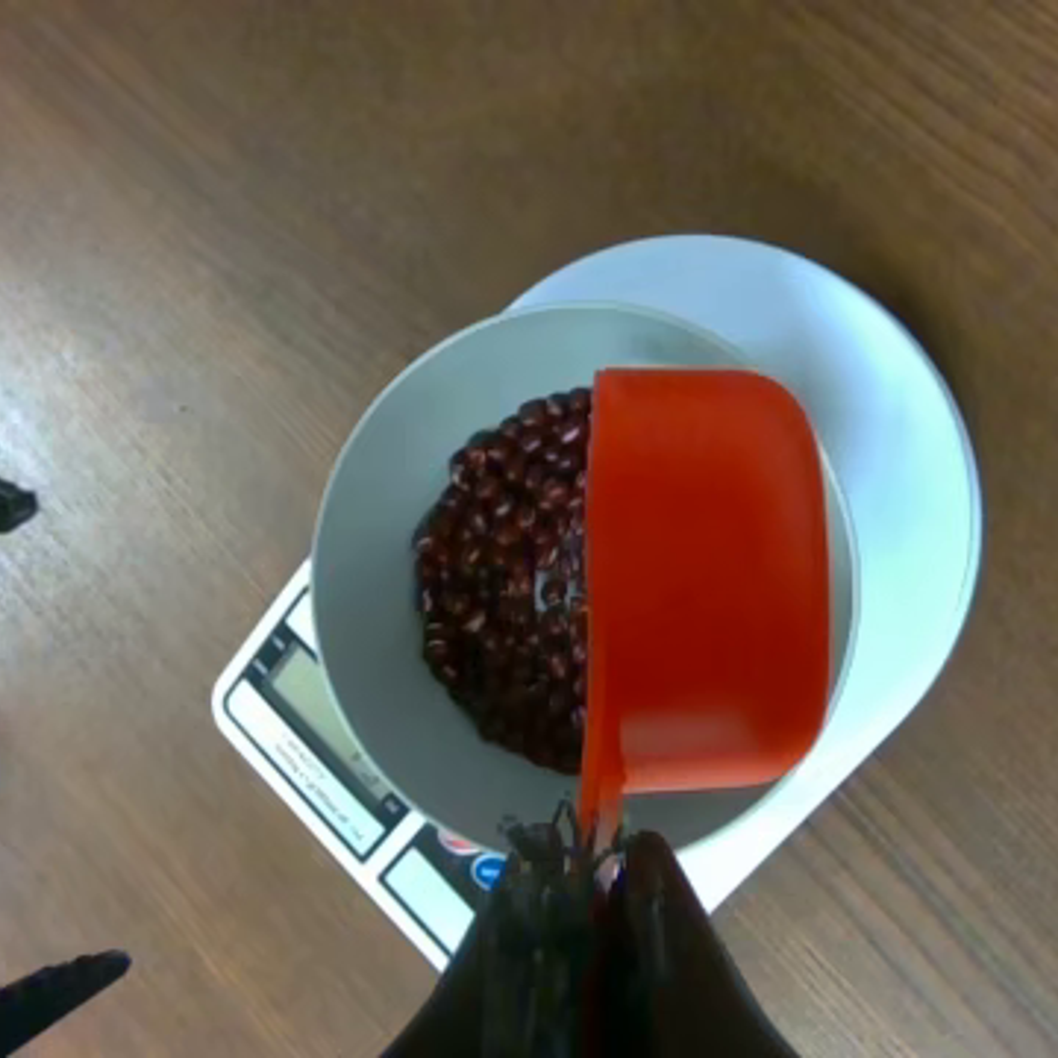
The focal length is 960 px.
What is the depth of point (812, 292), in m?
0.235
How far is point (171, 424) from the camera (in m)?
0.323
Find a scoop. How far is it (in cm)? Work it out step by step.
Pixel: (706, 486)
Endpoints: (703, 788), (712, 370)
Span in the image = sqrt((712 - 703)^2 + (788 - 370)^2) = 418 px
Actual span ≈ 5.7 cm
Distance from the camera = focal length * actual span / span in the image = 960 * 5.7 / 418 = 13.1 cm
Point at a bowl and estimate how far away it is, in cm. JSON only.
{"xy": [530, 354], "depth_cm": 22.5}
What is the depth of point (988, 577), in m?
0.261
